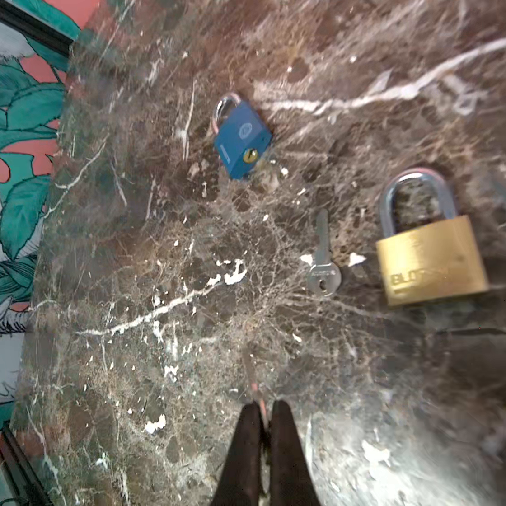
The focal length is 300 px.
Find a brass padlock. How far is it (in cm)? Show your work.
Location: (432, 265)
Edges: (409, 169), (439, 297)
Size in the image = √((439 − 409)² + (297 − 169)²) = 131 px
Actual size ≈ 5.1 cm
Distance from the camera = focal length × actual size / size in the image = 300 × 5.1 / 131 = 11.7 cm
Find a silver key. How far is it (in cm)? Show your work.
Location: (323, 277)
Edges: (324, 209), (324, 295)
Size in the image = 295 − 209 = 86 px
Actual size ≈ 4.2 cm
Distance from the camera = focal length × actual size / size in the image = 300 × 4.2 / 86 = 14.7 cm
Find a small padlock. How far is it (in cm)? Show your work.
Location: (242, 141)
Edges: (216, 149), (259, 117)
Size in the image = √((259 − 216)² + (149 − 117)²) = 54 px
Actual size ≈ 3.8 cm
Distance from the camera = focal length × actual size / size in the image = 300 × 3.8 / 54 = 21.1 cm
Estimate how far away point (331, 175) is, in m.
0.16
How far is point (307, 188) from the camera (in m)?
0.17
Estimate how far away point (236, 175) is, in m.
0.21
